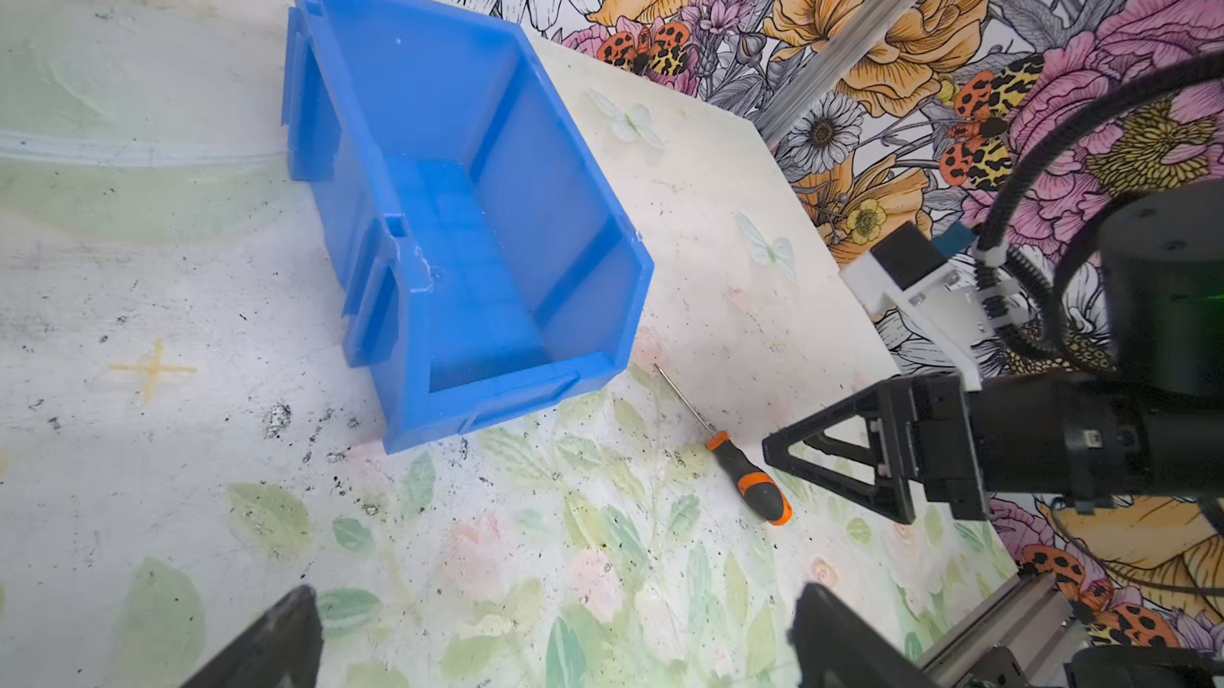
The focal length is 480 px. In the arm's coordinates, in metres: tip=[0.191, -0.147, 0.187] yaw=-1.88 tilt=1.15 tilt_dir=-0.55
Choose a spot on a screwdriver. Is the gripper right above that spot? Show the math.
Screwdriver: pixel (757, 487)
Going straight down, the gripper lands at: (372, 677)
Offset right in the image ≈ 0.259 m
Offset up in the image ≈ 0.119 m
Image right, in the arm's axes = (cos(yaw), sin(yaw)) = (cos(-1.88), sin(-1.88)) = (-0.304, -0.953)
Image up, in the arm's axes = (-sin(yaw), cos(yaw)) = (0.953, -0.304)
Move = offset right × image right + offset up × image up = 0.259 × (-0.304, -0.953) + 0.119 × (0.953, -0.304) = (0.035, -0.283) m
Target = tip + move = (0.191, -0.147) + (0.035, -0.283) = (0.226, -0.430) m
Distance to move = √(0.035² + (-0.283)²) = 0.285 m
Lined up (within 0.02 m)? 0.285 ≥ 0.02, so no
